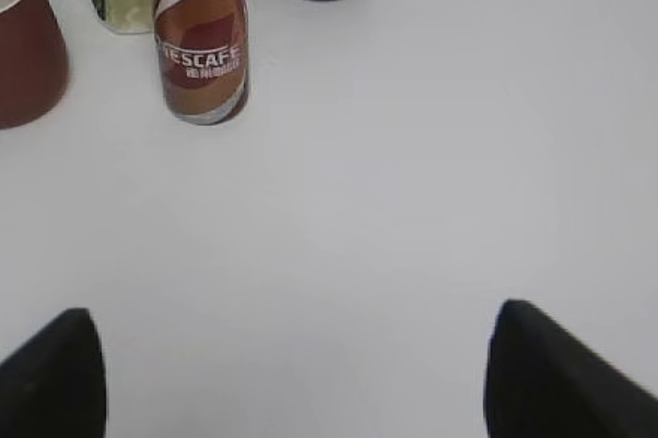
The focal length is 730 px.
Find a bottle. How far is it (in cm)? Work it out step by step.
Location: (201, 5)
Edges: (157, 2), (244, 2)
Apparent size = 244 - 157 = 87 px
True size ≈ 5.0 cm
Distance from the camera = focal length × true size / apparent size = 730 × 5.0 / 87 = 42.0 cm
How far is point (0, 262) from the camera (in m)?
0.409
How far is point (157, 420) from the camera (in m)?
0.360
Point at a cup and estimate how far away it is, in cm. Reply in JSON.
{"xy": [11, 59], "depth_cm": 42.8}
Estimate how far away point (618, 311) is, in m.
0.406
